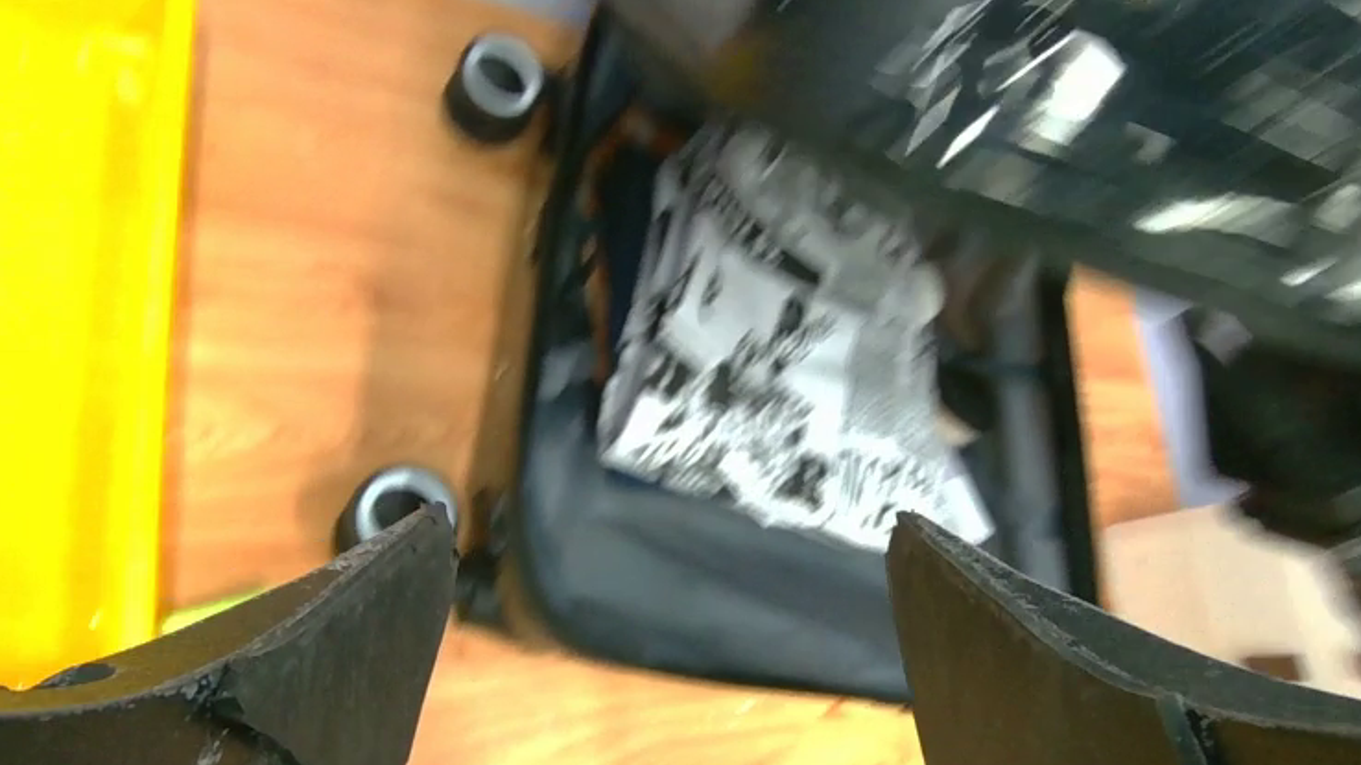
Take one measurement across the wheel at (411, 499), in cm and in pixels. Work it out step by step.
True span ≈ 5.4 cm
Opposite edges: (339, 515), (451, 491)
Span in the image = √((451 - 339)² + (515 - 491)²) = 115 px
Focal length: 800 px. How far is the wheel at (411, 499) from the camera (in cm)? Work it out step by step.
Distance = focal length × true span / span in the image = 800 × 5.4 / 115 = 37.6 cm
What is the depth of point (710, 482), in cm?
42.6
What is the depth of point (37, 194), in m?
0.38
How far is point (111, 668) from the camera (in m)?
0.08
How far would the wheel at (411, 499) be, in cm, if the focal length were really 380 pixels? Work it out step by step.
Distance = focal length × true span / span in the image = 380 × 5.4 / 115 = 17.8 cm
